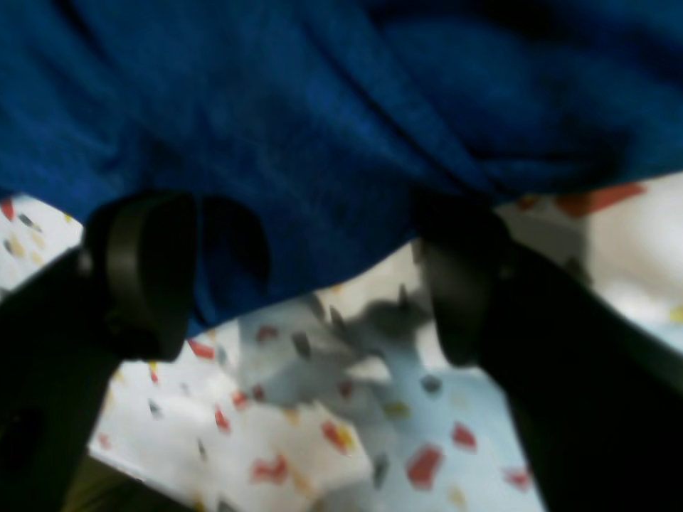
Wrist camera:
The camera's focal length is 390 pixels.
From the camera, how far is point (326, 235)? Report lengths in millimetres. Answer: 105 millimetres.
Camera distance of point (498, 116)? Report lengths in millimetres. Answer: 86 millimetres.
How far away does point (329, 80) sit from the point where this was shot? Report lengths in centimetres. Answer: 9.1 centimetres.
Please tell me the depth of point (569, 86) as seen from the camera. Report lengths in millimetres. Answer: 80 millimetres.
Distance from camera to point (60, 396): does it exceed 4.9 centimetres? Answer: Yes.
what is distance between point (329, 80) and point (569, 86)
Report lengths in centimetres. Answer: 4.9 centimetres.
